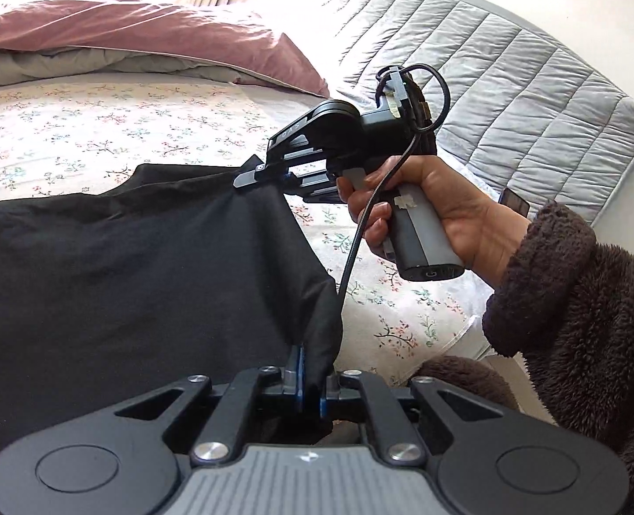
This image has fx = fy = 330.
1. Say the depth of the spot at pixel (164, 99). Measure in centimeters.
roughly 53.5 centimeters
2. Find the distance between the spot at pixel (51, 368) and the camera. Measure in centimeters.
roughly 13.0 centimeters
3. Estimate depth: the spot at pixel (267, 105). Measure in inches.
roughly 27.9 inches
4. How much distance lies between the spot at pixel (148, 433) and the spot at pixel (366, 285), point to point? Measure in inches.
roughly 11.5 inches
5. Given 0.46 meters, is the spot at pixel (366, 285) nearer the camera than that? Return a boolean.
true
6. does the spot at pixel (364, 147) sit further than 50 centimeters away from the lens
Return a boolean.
false
